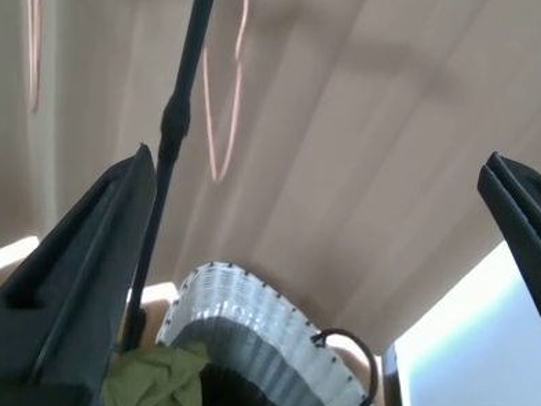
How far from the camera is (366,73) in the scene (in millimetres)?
826

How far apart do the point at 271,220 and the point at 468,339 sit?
524 mm

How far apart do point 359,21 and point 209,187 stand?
478 mm

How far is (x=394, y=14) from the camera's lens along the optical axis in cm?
75.1

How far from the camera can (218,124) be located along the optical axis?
0.890 meters

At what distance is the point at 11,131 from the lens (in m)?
0.896

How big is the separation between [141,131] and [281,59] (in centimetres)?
31.9

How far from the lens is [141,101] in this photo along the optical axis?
85.5cm

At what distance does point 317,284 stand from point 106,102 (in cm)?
74.3

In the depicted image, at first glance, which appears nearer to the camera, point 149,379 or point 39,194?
point 149,379

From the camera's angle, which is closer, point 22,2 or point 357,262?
point 22,2

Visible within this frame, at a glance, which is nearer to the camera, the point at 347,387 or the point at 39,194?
the point at 347,387

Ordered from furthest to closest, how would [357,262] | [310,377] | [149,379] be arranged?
1. [357,262]
2. [310,377]
3. [149,379]

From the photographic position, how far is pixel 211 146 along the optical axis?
92.3 cm

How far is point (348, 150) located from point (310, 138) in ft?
0.297

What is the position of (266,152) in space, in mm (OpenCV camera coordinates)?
(-9, -108, 947)

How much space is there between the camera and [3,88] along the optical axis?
81.9 cm

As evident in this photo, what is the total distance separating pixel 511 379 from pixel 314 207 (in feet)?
1.762

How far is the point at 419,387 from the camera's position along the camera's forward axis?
44.21 inches

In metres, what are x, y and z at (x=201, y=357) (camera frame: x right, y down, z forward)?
(-0.094, 0.210, 0.624)

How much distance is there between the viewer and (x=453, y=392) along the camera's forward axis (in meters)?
1.010

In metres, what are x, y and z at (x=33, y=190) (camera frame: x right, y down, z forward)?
(-0.540, -0.029, 1.041)

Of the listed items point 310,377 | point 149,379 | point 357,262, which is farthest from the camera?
point 357,262
